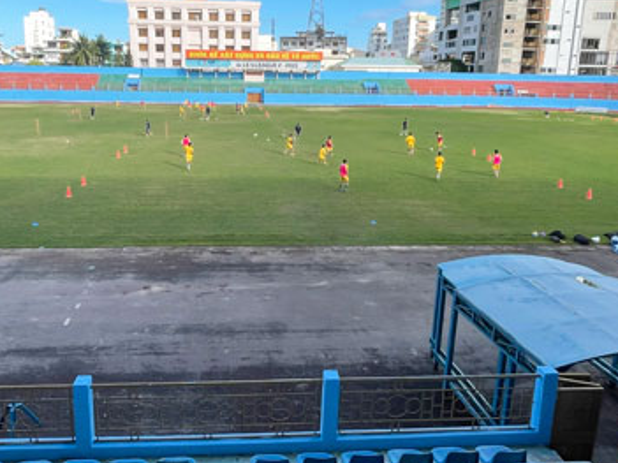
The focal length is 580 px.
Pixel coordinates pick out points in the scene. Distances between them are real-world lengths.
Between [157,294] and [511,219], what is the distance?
583 inches

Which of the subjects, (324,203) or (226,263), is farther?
(324,203)

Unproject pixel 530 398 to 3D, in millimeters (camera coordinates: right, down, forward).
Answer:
(3994, 3033, 11114)

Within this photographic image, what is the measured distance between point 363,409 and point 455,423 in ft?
5.32

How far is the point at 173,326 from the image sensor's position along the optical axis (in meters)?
12.9

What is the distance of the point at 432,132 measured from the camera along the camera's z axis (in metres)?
51.3

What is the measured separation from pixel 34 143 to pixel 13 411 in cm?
3522

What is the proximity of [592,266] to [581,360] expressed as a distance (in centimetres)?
1118

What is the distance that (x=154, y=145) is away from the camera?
130 feet

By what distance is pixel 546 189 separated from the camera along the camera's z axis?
1158 inches

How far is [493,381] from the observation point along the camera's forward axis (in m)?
11.5

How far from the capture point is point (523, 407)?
10.8m

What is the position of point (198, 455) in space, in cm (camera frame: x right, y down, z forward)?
(-154, 306, 797)

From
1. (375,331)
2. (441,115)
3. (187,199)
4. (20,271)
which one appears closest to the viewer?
(375,331)

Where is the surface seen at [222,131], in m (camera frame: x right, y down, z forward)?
(-7.43, -8.56, 48.63)

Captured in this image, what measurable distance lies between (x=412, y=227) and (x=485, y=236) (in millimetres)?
2482

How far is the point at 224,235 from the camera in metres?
19.8

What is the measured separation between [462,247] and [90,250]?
39.3ft

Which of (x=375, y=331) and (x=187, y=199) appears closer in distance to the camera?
(x=375, y=331)

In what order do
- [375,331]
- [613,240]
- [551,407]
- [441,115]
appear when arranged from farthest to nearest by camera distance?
[441,115], [613,240], [375,331], [551,407]

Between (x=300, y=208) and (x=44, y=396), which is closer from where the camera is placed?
(x=44, y=396)

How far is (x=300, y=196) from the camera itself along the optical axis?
25918 mm

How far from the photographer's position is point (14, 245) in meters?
17.8
